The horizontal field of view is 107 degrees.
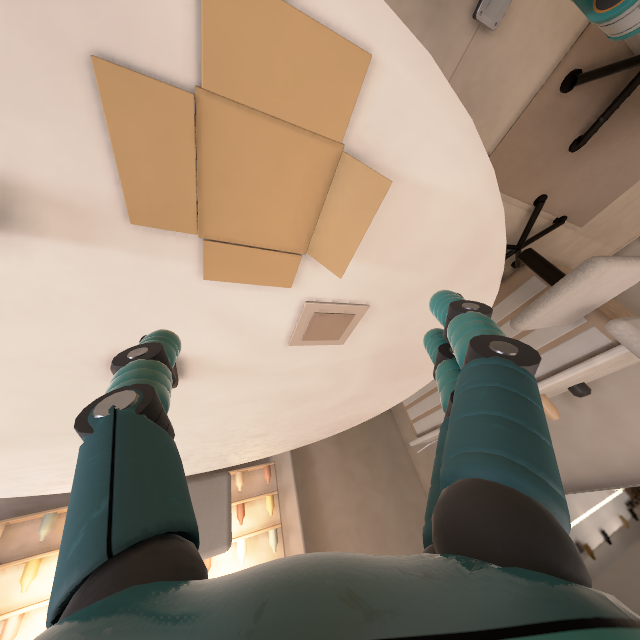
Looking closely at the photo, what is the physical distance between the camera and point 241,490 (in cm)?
272.5

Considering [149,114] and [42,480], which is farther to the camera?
[42,480]

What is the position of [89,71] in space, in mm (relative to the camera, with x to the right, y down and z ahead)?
(-158, -170, 161)

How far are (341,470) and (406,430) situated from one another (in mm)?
1403

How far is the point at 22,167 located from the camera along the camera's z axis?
19.0 centimetres

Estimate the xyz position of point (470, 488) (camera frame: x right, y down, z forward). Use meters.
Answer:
(0.024, 0.027, 0.038)

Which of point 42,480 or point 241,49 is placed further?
point 42,480

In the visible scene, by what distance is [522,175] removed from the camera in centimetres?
121.7

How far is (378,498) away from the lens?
3472mm

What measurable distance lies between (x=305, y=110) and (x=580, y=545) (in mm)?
3707

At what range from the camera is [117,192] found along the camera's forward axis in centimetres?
21.7

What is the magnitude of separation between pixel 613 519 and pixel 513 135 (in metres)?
3.03

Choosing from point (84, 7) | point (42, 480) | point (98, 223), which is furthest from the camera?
point (42, 480)

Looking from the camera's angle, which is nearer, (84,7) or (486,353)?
(486,353)

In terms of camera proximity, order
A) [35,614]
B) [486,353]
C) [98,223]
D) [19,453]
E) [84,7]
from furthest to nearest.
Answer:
[35,614] → [19,453] → [98,223] → [84,7] → [486,353]

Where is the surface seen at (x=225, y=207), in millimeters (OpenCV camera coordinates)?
(-99, -118, 247)

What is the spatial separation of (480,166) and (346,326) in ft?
1.00

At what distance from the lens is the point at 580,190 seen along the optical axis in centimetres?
139.1

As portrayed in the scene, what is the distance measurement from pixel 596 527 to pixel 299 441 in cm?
282.3

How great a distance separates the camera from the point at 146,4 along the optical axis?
0.15m

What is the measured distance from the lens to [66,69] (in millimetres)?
158

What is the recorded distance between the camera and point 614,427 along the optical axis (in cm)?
203.9

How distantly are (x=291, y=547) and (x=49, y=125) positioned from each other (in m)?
3.58
